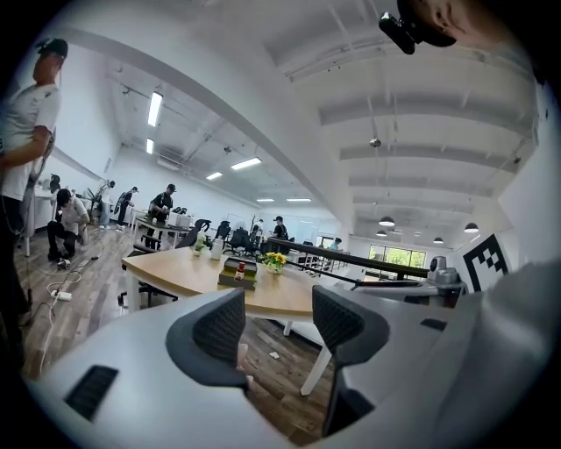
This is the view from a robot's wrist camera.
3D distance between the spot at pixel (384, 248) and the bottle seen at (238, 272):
6.739 m
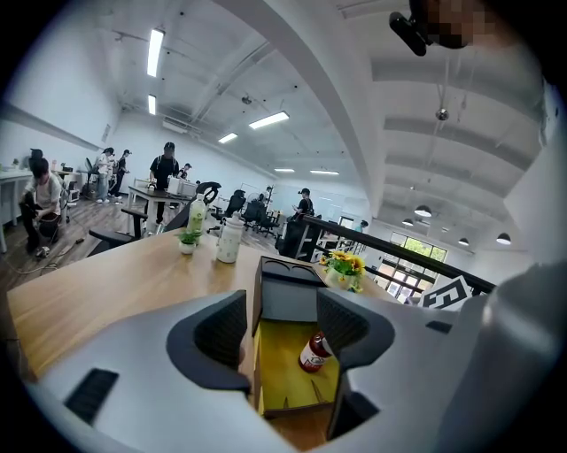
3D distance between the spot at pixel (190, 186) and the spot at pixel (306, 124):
3.329 m
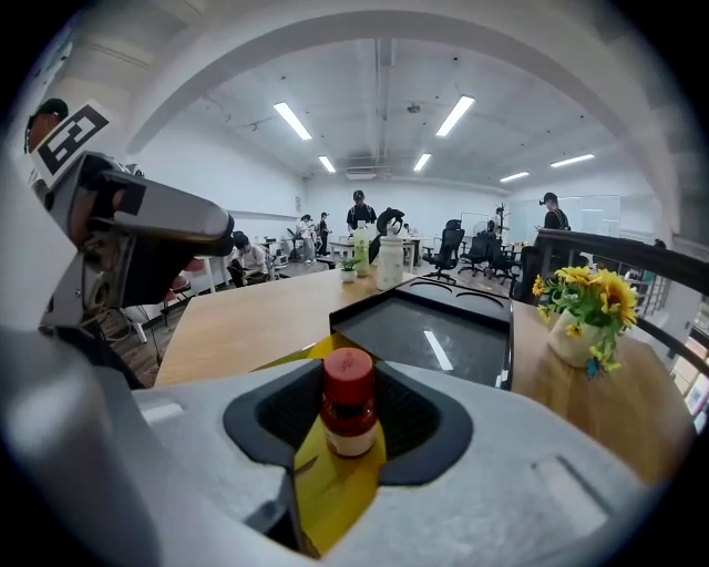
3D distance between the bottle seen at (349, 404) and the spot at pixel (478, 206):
6.750 m
